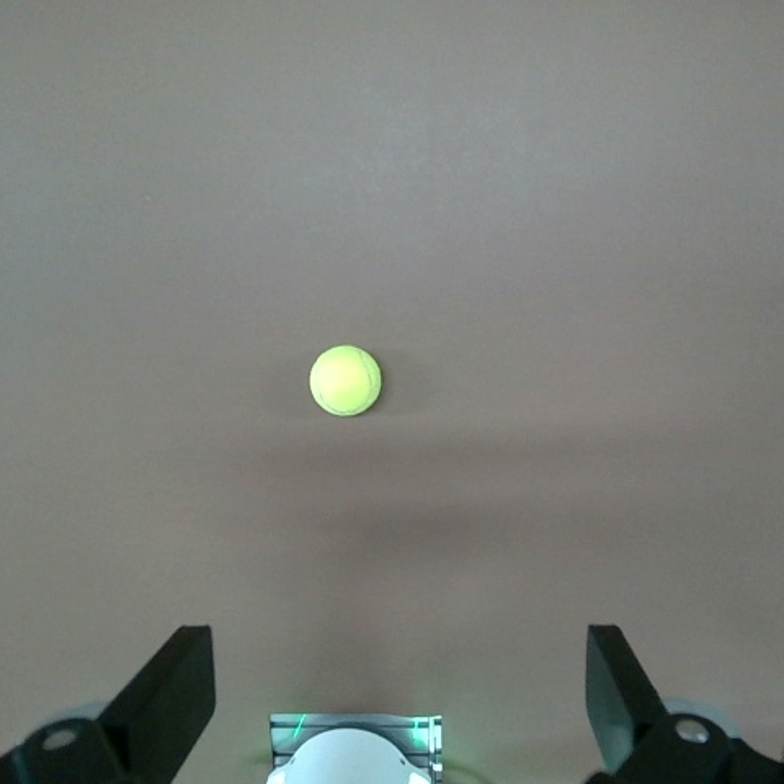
Operator question: is the tennis ball to the gripper's left in this view?
yes
How far up or down in the gripper frame must the TCP shift to be aligned with the tennis ball? Roughly is fine. Reply in plain English.
Offset is 5 cm up.
What is the depth gap between the gripper fingertips and the tennis ball, along the approach direction only? Roughly is fine. Reply in plain English.
42 cm more.
